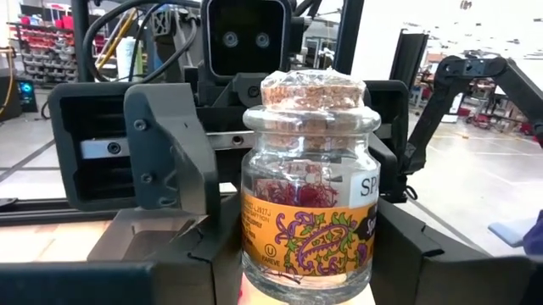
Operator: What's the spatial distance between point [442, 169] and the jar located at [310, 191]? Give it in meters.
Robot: 4.145 meters
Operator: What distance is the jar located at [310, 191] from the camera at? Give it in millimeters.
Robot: 71 millimeters
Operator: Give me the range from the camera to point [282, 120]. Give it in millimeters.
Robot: 71 millimeters
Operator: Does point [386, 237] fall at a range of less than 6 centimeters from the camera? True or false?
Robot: false
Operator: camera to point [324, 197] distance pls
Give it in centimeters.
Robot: 7.1 centimeters
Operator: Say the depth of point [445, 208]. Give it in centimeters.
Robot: 261.1 centimeters
